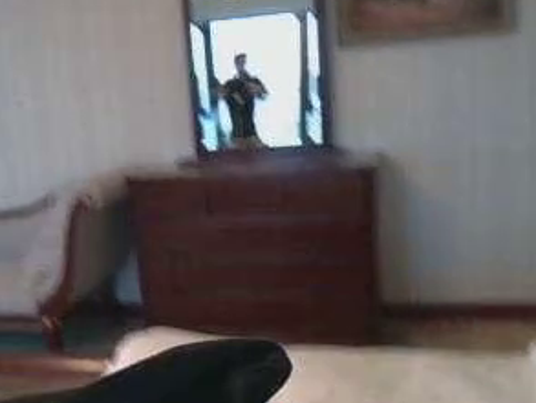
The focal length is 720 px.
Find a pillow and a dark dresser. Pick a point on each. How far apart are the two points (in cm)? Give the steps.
Pillow: at (0, 235), depth ≈ 400.3 cm
Dark dresser: at (257, 244), depth ≈ 328.2 cm
Difference across the image ≈ 138.1 cm
Depth difference = 400.3 - 328.2 = 72.1 cm
Straight-line distance = √(difference across the image² + depth difference²) = √(138.1² + 72.1²) = 155.8 cm
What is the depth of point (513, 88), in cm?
326.6
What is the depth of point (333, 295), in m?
3.249
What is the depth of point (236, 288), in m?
3.361
